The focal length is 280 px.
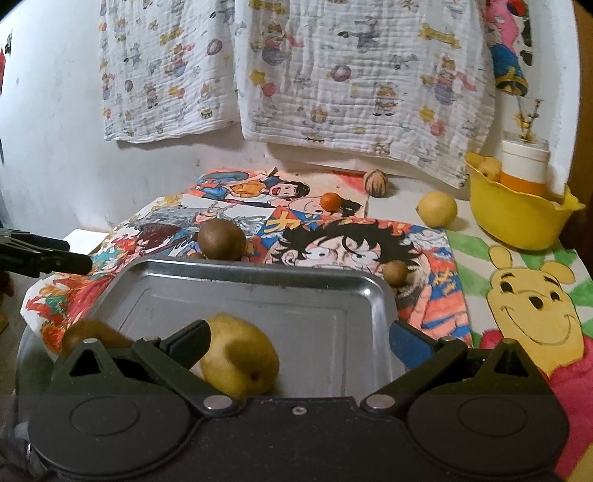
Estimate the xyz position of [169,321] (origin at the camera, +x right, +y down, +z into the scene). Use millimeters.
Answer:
(-128, 64, 246)

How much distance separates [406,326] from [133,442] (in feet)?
0.367

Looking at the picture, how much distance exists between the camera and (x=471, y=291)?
268 millimetres

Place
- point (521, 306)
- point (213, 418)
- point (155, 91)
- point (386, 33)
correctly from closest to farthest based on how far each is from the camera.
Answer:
point (213, 418) → point (521, 306) → point (386, 33) → point (155, 91)

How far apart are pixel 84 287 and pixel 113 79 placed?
2.113ft

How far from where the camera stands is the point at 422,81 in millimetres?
366

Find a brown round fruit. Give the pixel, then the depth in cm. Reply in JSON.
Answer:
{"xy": [220, 239], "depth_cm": 31.7}

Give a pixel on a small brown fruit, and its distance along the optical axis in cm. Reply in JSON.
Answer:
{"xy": [395, 272], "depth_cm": 28.1}

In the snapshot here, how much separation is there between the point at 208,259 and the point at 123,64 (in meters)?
0.678

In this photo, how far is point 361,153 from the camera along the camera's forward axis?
479 millimetres

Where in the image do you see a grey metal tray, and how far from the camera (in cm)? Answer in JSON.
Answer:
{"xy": [259, 296], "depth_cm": 27.4}

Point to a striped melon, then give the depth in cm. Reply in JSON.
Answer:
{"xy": [375, 182], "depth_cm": 47.2}

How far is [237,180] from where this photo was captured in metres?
0.574

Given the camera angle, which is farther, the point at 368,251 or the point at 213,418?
the point at 368,251

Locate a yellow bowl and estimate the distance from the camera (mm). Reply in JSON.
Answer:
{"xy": [519, 211], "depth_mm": 282}

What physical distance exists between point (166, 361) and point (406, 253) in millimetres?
324

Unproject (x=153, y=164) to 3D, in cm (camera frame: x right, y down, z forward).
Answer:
(-42.0, -26.3, 68.4)

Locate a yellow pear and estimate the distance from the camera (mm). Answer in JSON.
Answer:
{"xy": [241, 356], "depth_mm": 163}

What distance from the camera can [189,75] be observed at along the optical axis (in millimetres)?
495

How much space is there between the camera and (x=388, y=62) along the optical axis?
37.3 centimetres

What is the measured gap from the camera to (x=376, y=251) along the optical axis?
342mm

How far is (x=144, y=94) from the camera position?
1.801 ft

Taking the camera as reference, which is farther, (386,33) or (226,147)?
(226,147)
